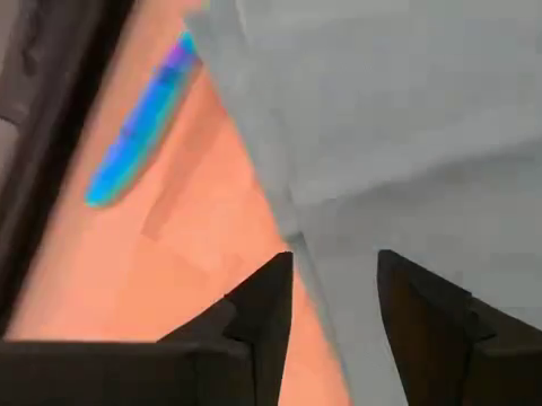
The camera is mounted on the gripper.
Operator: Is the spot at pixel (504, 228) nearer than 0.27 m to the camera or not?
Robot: yes
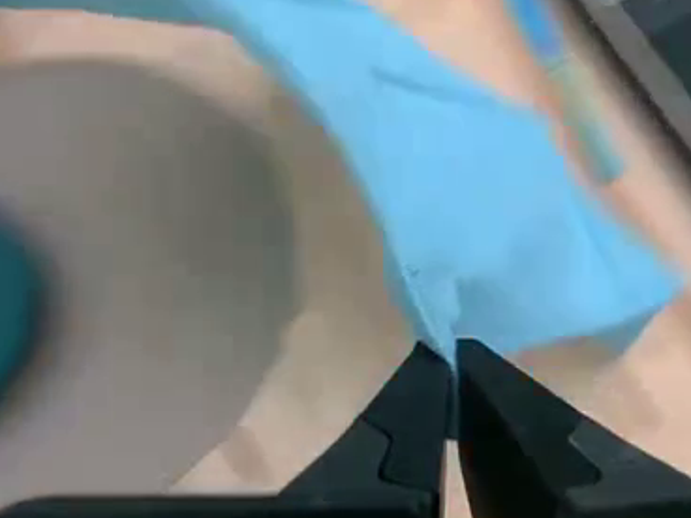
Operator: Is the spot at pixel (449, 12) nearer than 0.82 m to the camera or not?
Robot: yes
